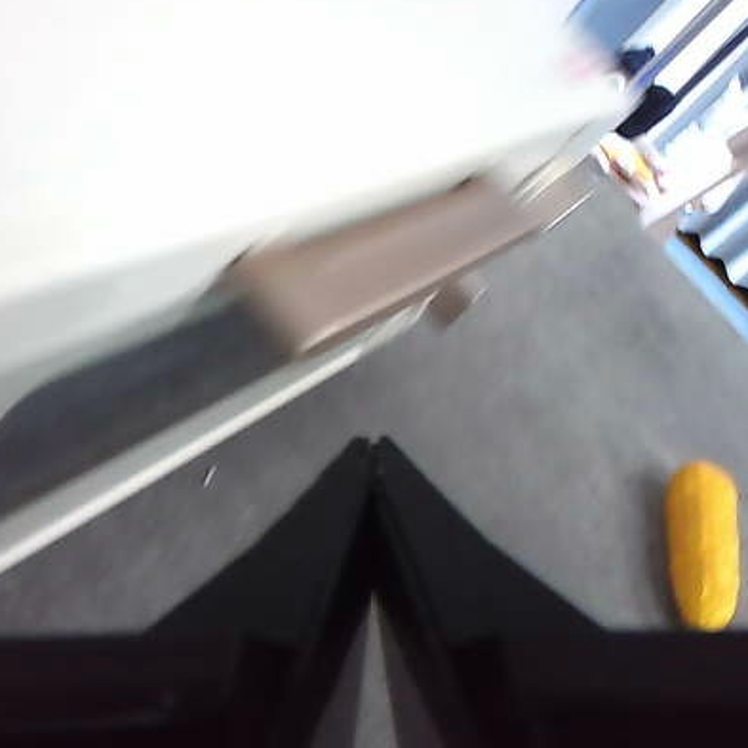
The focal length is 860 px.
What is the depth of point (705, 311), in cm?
88.0
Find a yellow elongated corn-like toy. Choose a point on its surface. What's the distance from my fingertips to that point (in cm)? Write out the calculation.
Where the fingertips would meet: pixel (377, 500), depth ~ 12.3 cm
Yellow elongated corn-like toy: pixel (701, 499), depth ~ 56.9 cm
Forward = object depth - fingertip depth = 56.9 - 12.3 = 44.6 cm
Right of the fingertips ~ 21.6 cm
Down from the fingertips ~ 10.6 cm
Straight-line distance = sqrt(forward**2 + right**2 + down**2) = sqrt(44.6**2 + 21.6**2 + 10.6**2) = 50.7 cm
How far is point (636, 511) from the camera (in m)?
0.580
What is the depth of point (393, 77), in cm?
27.6
